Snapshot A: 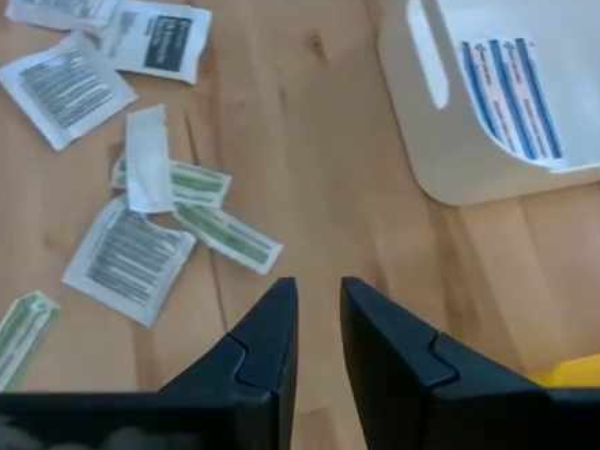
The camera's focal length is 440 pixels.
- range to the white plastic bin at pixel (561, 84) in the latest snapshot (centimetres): 27.4
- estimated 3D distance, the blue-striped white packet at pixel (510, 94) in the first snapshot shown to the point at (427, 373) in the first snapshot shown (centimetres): 25.2
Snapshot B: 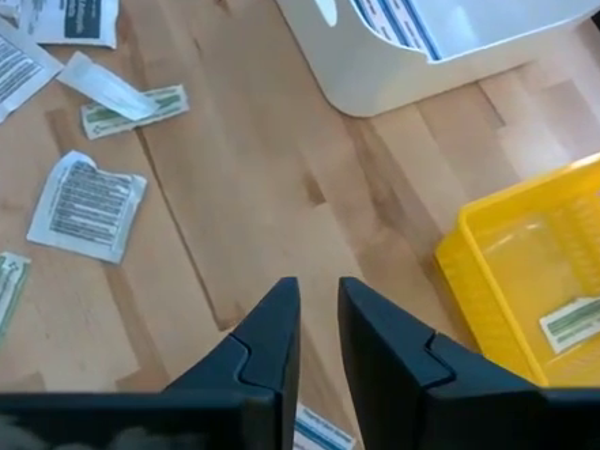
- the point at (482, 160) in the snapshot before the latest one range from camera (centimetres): 18.6
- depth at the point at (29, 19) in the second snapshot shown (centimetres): 25.9
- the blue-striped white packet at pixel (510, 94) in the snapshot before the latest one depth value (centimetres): 26.7
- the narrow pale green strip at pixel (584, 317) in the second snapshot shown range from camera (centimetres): 27.4
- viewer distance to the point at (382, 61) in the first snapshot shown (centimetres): 26.5
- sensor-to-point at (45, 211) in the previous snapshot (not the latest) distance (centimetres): 22.1
